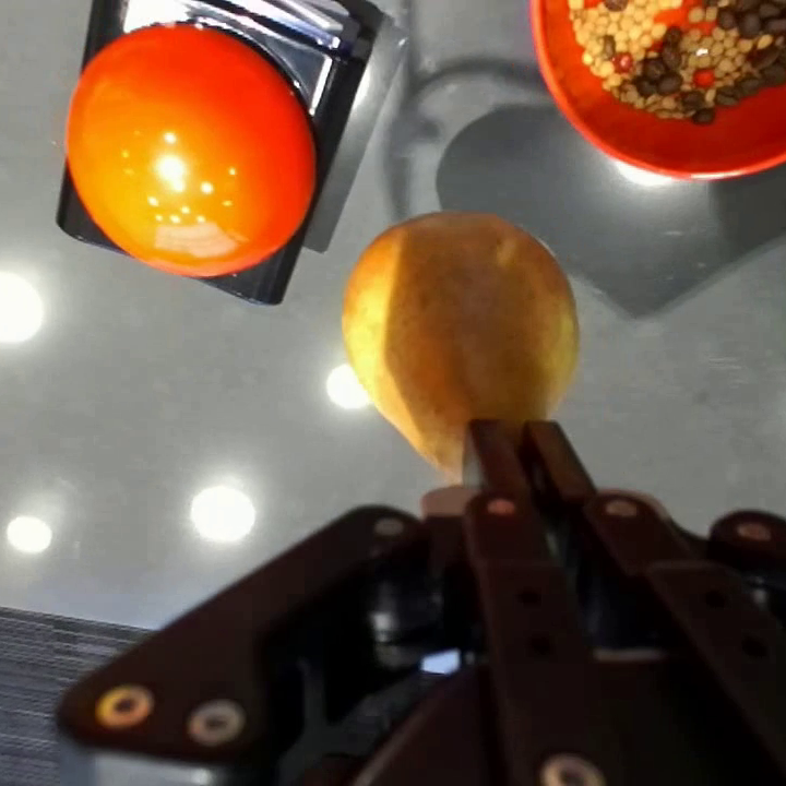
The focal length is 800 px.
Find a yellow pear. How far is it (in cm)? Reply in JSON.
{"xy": [459, 320], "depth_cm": 18.1}
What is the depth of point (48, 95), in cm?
36.7
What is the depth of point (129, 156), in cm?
26.0
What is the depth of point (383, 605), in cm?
11.5
